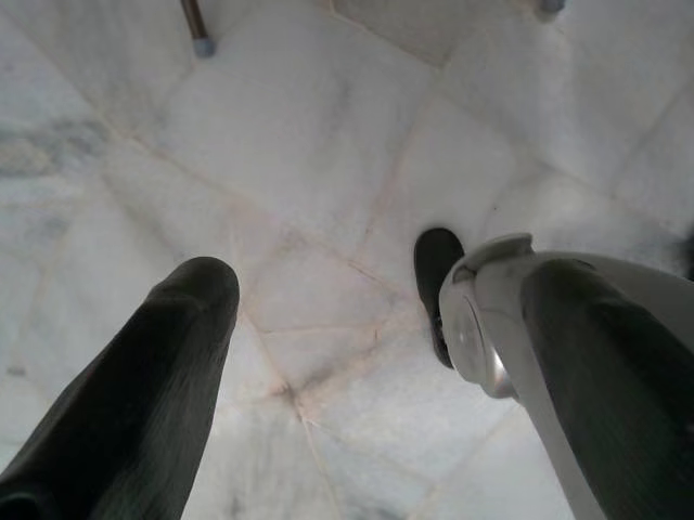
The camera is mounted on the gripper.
<question>Estimate the camera's range to the point at (x=172, y=328). In centimetres, please. Leave out the unit.</question>
<answer>7.0</answer>
<question>The point at (x=81, y=189) is how far from the camera in centimetres? Leave out the unit.</question>
<answer>63.1</answer>
<question>Along the viewing direction, how far away is the point at (x=206, y=105) in centimetres? Leave out the unit.</question>
<answer>59.6</answer>
<question>What is the true 3D distance from the point at (x=524, y=135) to the point at (x=81, y=189) in centimetres? Leave out the unit.</question>
<answer>62.5</answer>
<question>From the camera, how far is the point at (x=524, y=135) in centimetres? Leave out the unit.</question>
<answer>56.2</answer>
<question>The point at (x=622, y=130) and the point at (x=618, y=142): distance in centimetres? Leave out the unit.</question>
<answer>1.6</answer>
<question>What's the depth of the point at (x=622, y=130) in this frame in centimetres? Leave out the unit.</question>
<answer>54.9</answer>
<question>Can you tell how far the point at (x=295, y=290) is from the camera in centimetres? Leave out the unit.</question>
<answer>61.1</answer>
